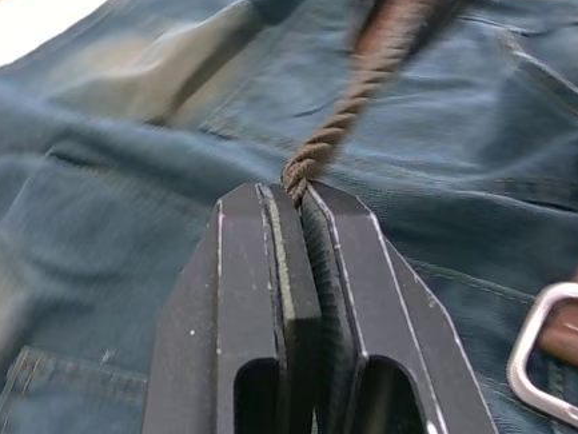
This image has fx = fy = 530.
What's the z-distance of pixel (547, 170) from the camera?

24 cm or so.

Pixel (462, 171) closer than 60 cm to the lens?

yes

Taking depth into account, what's the distance between pixel (208, 136) and pixel (462, 171)?

Roughly 15 cm.

Is it the case that pixel (470, 120) lies farther from the camera than pixel (483, 282)?

yes

